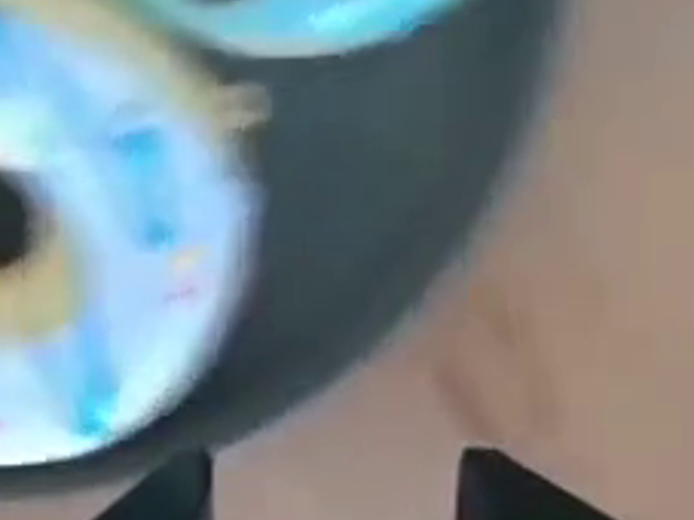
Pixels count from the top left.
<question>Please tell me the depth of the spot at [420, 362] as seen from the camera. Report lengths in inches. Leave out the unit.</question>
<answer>7.5</answer>
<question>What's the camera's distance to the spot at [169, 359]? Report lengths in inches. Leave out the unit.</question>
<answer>5.6</answer>
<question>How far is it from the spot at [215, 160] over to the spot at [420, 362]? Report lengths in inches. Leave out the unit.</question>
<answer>2.7</answer>
